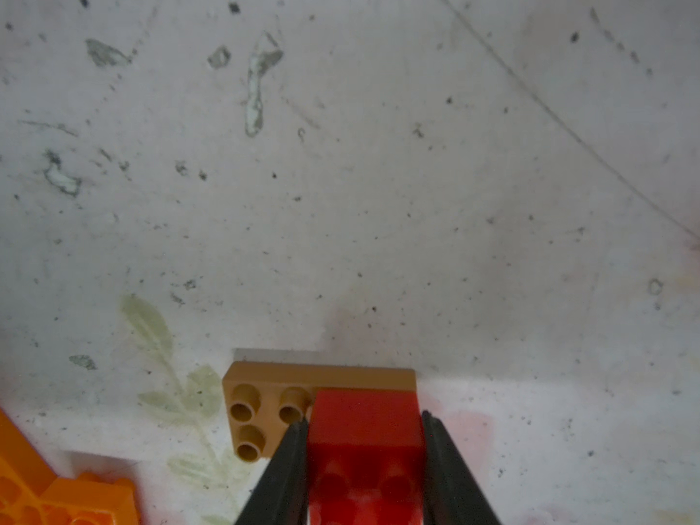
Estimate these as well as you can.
- How much distance separates the camera from the surface at [698, 285] (centimetres)? Leave out the unit.
= 9.2
- In this picture, how far from the camera is the surface at [527, 159] (centimetres)? Leave out the unit.
= 8.5
- How far away from the viewer does the surface at [130, 336] sit (centimetres)? Leave out the unit.
= 11.9
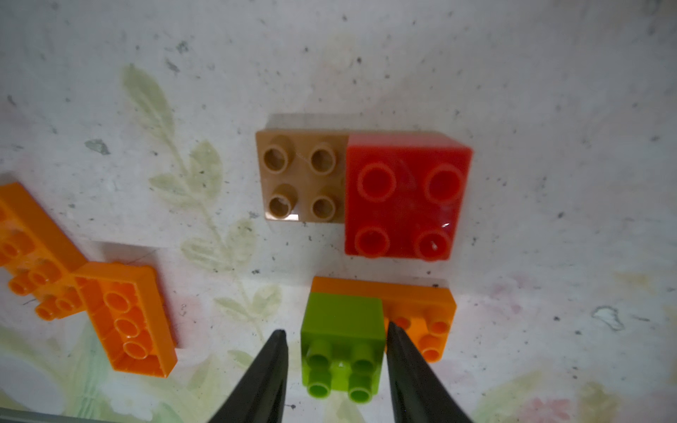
- How much distance separates the camera from the surface at [202, 36] (centimetres)? Leave out the unit.
= 7.9
- In this picture, how far from the camera is the surface at [211, 34] (centimetres)? Leave out the unit.
= 7.9
- How far away from the viewer does the surface at [347, 314] sit (centimetres)? Leave out the unit.
= 9.7
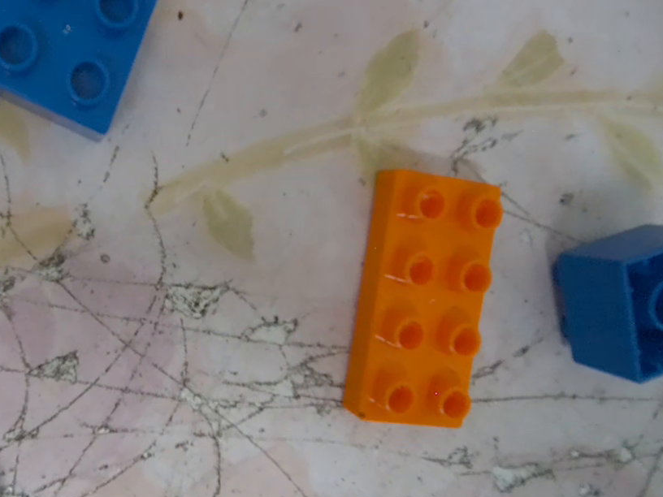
- How much distance separates the camera from the surface at [122, 469] (centimetres)? Leave out the unit.
= 13.6
- In this picture, how far from the camera is the surface at [546, 278] (centimetres)? Leave out the unit.
= 19.3
- How far away from the viewer does the surface at [91, 160] sit (centimetres)? Leave out the unit.
= 12.6
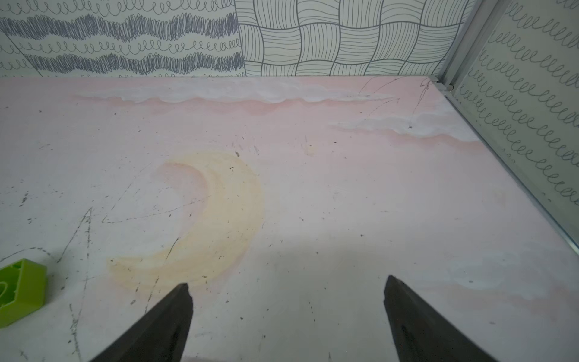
- How much distance separates the camera from the surface at [246, 267] (centimetres)? Leave out the unit.
= 16.8
- In this picture, how far from the camera is the surface at [115, 147] (centimetres)? Leave out the unit.
= 25.9
- How far away from the viewer does the surface at [309, 14] sit (centimetres)? Leave out the unit.
= 32.9
